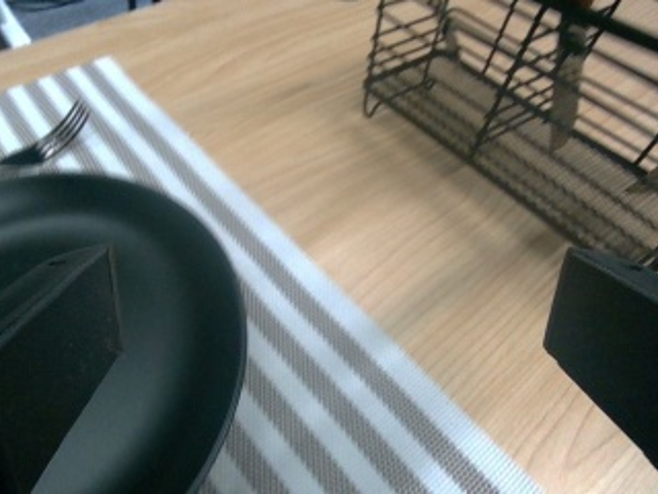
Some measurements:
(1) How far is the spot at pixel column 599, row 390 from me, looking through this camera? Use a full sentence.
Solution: The depth of the spot at pixel column 599, row 390 is 8 cm.
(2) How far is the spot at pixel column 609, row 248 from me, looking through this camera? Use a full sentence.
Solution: The depth of the spot at pixel column 609, row 248 is 28 cm.
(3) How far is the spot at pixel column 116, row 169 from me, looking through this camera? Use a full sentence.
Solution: The depth of the spot at pixel column 116, row 169 is 29 cm.
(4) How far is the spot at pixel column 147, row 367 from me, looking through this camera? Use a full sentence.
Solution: The depth of the spot at pixel column 147, row 367 is 20 cm.
